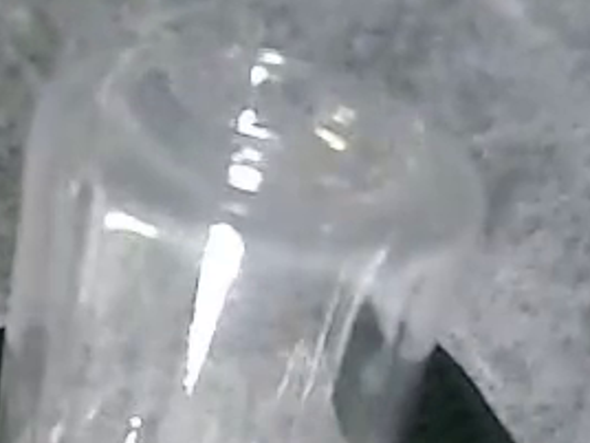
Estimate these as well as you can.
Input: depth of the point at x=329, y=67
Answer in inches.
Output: Roughly 4.5 in from the viewpoint.
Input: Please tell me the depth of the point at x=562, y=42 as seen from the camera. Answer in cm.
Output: Depth: 11.6 cm.
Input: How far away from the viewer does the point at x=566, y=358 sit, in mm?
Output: 139 mm or so.
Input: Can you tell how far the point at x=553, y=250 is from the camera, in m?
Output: The point at x=553, y=250 sits about 0.130 m away.
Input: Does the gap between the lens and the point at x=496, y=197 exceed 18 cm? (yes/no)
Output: No.
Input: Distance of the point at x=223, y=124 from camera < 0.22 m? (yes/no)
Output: Yes.
